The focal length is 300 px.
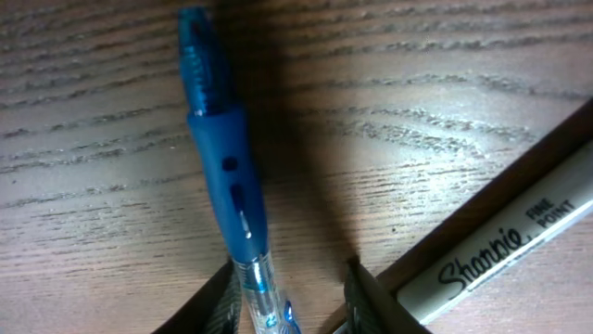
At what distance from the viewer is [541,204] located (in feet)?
0.223

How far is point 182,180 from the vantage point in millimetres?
76

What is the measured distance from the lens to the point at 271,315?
99mm

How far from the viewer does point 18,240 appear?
0.090 metres

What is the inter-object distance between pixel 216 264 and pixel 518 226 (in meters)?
0.084

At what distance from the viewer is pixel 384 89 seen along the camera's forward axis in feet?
0.202

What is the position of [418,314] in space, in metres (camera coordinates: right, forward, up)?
(0.037, 0.090, -0.045)

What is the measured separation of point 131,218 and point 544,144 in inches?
4.20

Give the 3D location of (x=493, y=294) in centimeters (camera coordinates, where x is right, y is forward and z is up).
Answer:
(6.9, 10.3, -4.5)

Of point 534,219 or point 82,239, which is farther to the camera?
point 82,239

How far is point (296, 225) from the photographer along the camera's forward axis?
0.278 ft

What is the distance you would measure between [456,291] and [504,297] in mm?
39

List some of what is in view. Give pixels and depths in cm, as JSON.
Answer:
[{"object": "blue pen", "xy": [227, 176], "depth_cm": 6.7}]

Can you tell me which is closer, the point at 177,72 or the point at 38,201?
the point at 177,72

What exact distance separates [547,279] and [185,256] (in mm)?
118

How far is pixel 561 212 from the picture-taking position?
0.217 ft

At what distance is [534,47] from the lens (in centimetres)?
5.7

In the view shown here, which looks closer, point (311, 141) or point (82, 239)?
point (311, 141)
